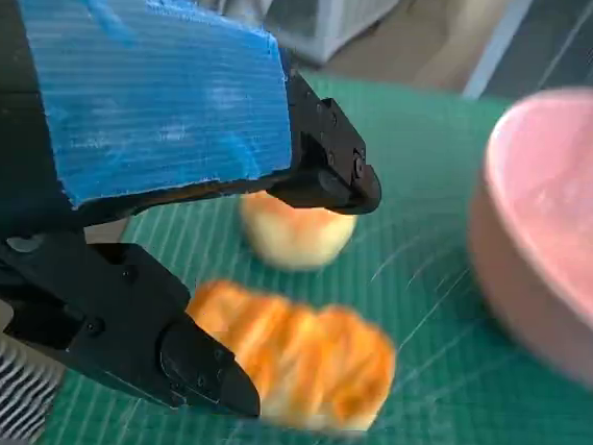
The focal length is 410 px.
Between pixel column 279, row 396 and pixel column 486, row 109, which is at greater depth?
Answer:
Pixel column 486, row 109 is deeper.
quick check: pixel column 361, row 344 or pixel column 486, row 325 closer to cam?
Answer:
It's pixel column 361, row 344.
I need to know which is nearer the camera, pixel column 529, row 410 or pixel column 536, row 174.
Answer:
I'd say pixel column 529, row 410.
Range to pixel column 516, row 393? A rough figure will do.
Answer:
I'd say 234 millimetres.
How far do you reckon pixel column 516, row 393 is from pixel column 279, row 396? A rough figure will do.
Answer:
About 147 millimetres.
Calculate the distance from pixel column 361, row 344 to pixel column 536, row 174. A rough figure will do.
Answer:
Approximately 189 millimetres.
